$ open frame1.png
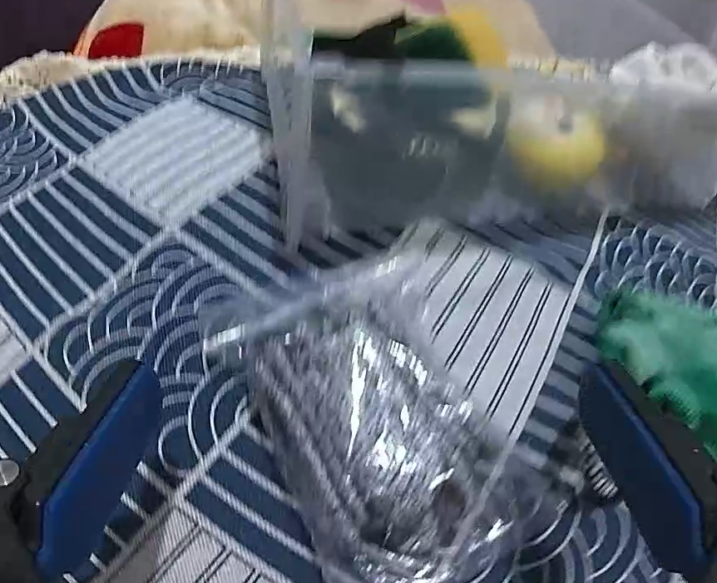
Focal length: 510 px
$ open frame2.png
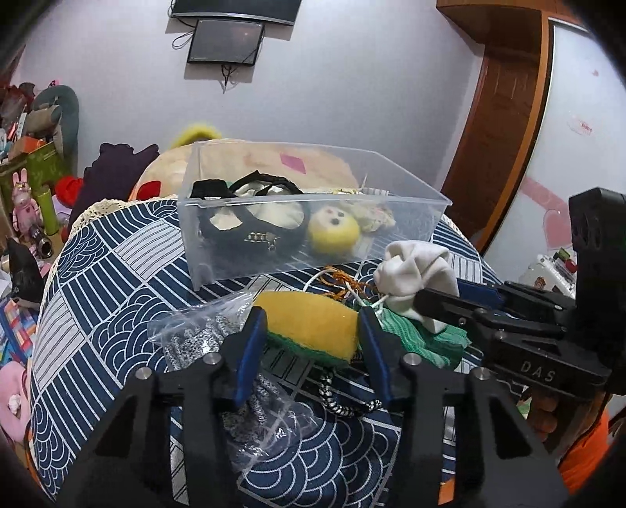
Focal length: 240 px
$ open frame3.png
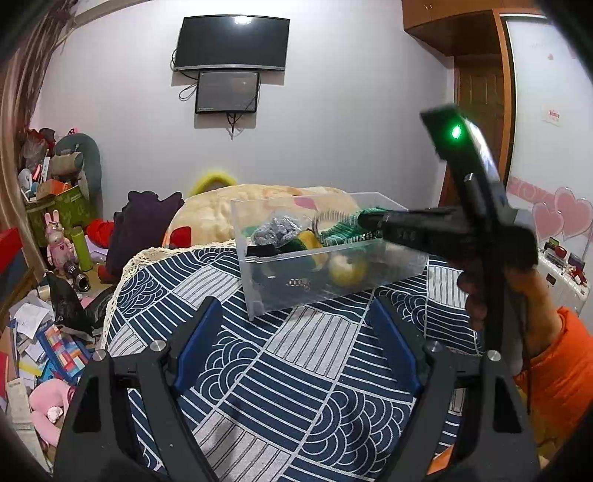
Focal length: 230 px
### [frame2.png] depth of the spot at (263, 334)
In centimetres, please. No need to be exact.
11cm

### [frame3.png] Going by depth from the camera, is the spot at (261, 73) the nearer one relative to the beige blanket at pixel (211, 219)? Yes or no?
No

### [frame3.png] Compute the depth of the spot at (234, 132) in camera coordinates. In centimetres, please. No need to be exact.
136cm

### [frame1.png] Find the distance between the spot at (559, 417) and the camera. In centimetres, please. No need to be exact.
16cm

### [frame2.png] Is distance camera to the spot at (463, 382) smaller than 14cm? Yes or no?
Yes

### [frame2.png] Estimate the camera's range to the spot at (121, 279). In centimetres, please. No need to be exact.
16cm

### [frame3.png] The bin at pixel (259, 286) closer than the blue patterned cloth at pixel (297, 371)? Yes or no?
No

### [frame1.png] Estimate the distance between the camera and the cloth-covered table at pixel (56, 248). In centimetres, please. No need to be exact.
18cm

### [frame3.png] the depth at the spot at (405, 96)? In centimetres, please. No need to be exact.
155cm

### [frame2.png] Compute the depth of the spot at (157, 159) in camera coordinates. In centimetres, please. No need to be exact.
56cm

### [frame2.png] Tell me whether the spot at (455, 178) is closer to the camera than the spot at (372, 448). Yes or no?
No

